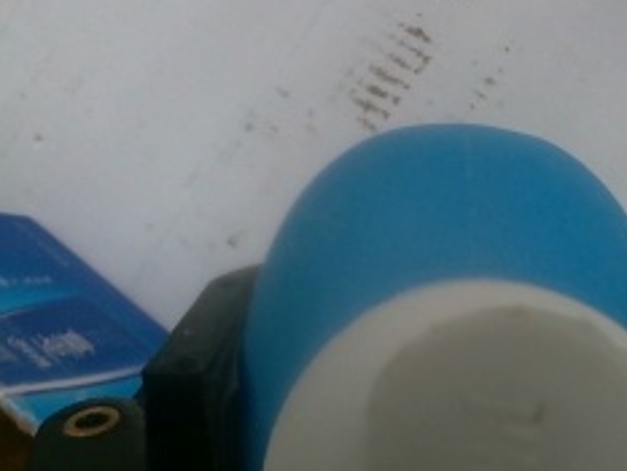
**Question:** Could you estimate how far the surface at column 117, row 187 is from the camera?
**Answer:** ~41.3 cm.

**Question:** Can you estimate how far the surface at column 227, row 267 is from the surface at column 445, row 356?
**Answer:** ~34.2 cm.

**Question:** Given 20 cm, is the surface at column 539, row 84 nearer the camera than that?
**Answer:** Nope.

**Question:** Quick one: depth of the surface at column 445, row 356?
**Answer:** ~5.8 cm.

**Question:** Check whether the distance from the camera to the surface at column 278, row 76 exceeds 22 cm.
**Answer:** Yep.

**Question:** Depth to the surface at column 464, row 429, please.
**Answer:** ~5.7 cm.

